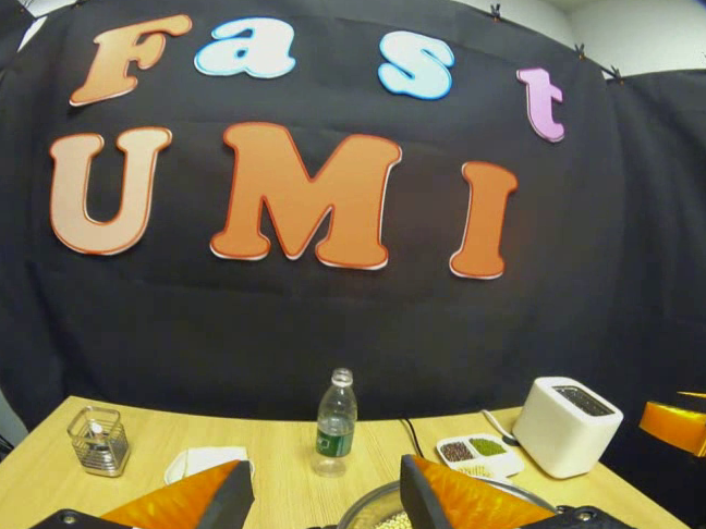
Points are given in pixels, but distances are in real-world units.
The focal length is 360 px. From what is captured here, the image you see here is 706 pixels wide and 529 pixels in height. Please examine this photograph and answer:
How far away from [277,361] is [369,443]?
0.274m

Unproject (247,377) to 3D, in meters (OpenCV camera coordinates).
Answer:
(-0.225, 0.274, 0.688)

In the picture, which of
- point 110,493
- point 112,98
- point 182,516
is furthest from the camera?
point 112,98

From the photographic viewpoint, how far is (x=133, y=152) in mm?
566

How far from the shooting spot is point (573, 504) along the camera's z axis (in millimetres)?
365

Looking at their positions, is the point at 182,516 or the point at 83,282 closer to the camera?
the point at 182,516

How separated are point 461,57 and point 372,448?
997mm

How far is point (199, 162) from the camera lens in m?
0.602

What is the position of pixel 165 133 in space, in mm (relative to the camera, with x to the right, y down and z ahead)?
(-361, -305, 573)

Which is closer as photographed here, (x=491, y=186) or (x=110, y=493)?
(x=110, y=493)

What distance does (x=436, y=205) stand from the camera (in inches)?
27.61

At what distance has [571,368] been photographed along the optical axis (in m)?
0.813

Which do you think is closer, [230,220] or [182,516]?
[182,516]

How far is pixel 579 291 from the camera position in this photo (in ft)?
2.545

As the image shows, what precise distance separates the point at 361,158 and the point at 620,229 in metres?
0.756

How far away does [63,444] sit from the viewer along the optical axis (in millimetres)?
380

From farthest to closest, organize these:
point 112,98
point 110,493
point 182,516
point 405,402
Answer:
point 405,402
point 112,98
point 110,493
point 182,516

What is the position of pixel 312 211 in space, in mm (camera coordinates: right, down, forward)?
(-77, -115, 655)

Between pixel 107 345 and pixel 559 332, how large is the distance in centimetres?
110.9

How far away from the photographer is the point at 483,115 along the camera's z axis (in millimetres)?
690

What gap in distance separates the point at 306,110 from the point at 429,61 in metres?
0.325

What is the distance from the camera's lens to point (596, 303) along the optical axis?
791 millimetres

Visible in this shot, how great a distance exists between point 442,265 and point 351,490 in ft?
1.726
